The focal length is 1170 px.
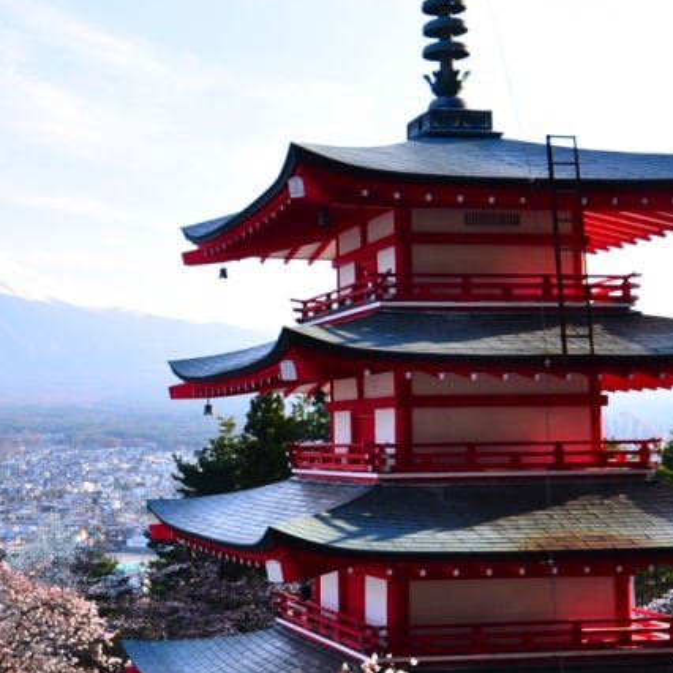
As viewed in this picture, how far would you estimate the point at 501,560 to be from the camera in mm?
11549

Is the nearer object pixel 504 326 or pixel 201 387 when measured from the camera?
pixel 504 326

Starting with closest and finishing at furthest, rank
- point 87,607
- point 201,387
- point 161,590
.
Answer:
point 201,387 < point 87,607 < point 161,590

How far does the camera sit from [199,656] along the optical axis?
1569 cm

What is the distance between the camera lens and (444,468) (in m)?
12.7

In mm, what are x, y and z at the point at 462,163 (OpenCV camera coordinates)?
(1436, -1986, 13556)

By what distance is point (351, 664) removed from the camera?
12.2 m

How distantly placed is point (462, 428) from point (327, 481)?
6.48 feet

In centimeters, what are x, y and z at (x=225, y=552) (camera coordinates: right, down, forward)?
(-124, 241, 1300)

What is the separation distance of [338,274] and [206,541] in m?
4.05

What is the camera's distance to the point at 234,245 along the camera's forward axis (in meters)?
15.9

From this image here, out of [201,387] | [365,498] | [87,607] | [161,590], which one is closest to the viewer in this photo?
[365,498]

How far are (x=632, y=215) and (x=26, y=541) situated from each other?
41771mm

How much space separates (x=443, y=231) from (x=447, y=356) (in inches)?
80.0

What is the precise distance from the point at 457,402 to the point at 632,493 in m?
2.15

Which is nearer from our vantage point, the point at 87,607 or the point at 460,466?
the point at 460,466

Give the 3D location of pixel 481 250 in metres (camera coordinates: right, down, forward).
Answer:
(1.67, -1.00, 13.65)

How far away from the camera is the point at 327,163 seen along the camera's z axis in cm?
1218

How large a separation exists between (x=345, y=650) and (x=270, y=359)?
3305 millimetres

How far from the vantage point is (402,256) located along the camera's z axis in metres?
13.3

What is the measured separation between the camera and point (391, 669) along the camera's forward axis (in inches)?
456

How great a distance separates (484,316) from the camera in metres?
13.2
